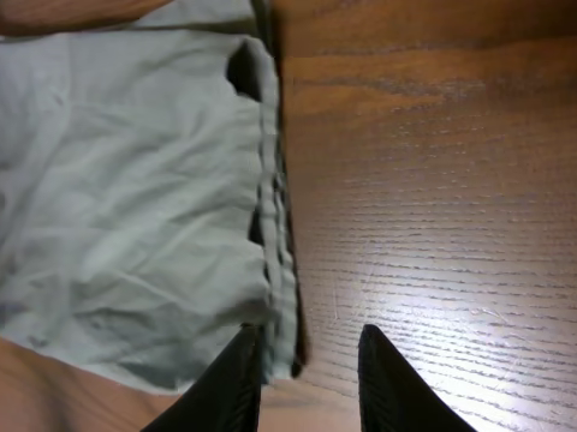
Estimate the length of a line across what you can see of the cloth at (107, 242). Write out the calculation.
Physical size: about 27.2 cm
Endpoints: (89, 32), (120, 381)
Size in the image = sqrt((120 - 89)^2 + (381 - 32)^2) = 350 px
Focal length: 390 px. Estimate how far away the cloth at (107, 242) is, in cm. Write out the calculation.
Depth = focal length * physical size / size in the image = 390 * 27.2 / 350 = 30.3 cm
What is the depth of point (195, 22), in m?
0.24
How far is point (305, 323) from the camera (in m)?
0.24
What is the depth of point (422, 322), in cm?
20.5
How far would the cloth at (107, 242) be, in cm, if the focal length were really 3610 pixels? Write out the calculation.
Depth = focal length * physical size / size in the image = 3610 * 27.2 / 350 = 280.5 cm
